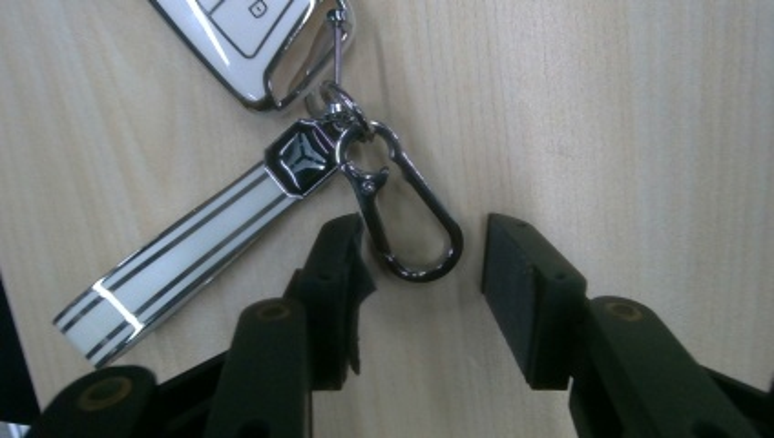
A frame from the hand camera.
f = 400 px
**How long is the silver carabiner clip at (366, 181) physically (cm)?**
4.6 cm

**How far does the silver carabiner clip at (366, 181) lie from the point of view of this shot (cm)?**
10.2 cm

